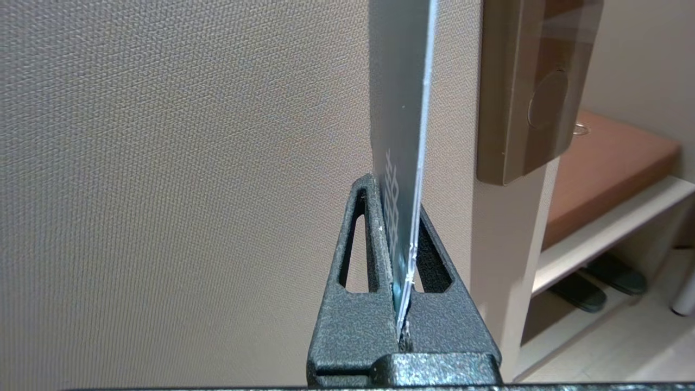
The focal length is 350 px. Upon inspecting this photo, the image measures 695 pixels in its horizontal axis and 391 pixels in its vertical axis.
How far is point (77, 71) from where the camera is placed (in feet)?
0.422

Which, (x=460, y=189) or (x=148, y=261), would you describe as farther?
(x=460, y=189)

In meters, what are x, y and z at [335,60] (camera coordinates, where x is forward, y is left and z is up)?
(0.169, 0.006, 0.066)

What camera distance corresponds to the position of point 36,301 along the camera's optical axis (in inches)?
6.37

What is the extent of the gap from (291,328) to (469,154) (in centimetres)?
17.2

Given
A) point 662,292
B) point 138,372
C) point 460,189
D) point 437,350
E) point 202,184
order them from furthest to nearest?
1. point 662,292
2. point 460,189
3. point 138,372
4. point 202,184
5. point 437,350

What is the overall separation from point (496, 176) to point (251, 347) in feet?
0.666

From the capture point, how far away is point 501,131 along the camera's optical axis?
21.6 cm

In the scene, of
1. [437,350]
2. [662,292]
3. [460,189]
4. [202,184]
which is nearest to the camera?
[437,350]

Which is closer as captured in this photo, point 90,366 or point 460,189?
point 90,366

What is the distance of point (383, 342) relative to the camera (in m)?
0.078

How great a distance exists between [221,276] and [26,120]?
0.113m

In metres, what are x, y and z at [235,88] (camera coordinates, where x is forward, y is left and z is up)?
(0.155, 0.049, 0.049)

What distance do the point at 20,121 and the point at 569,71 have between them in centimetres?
26.9

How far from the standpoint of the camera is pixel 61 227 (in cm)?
15.2

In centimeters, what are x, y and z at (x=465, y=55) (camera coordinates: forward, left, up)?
(19.7, -6.5, 8.0)

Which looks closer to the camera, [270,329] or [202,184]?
[202,184]

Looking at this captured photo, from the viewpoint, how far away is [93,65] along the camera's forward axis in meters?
0.130

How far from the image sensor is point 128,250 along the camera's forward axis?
0.557ft

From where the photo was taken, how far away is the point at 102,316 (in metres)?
0.181

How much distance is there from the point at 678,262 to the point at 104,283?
1.516 m

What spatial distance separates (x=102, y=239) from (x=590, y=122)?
1.069 m

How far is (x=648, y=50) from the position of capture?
30.25 inches
